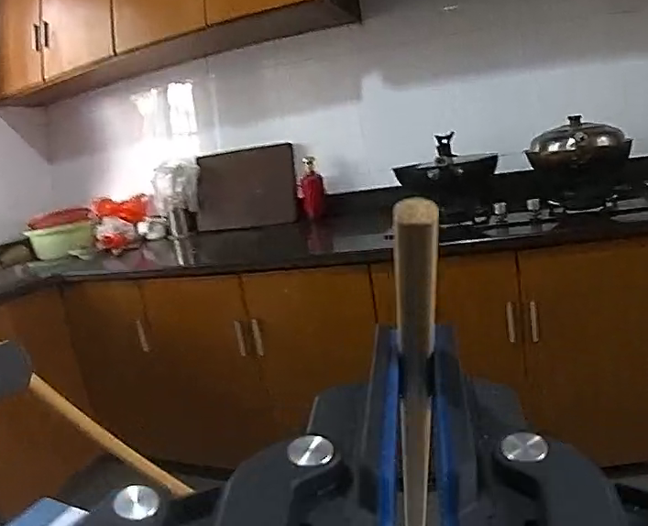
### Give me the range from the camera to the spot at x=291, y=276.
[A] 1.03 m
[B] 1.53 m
B

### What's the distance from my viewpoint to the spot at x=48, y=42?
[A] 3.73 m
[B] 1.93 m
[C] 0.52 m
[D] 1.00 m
B

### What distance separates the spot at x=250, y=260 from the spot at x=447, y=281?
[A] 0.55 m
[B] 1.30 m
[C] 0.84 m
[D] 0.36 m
A

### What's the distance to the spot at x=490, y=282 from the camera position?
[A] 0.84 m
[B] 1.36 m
B

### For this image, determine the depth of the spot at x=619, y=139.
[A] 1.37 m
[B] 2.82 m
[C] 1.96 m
A

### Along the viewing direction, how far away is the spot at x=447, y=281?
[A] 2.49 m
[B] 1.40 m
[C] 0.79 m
B

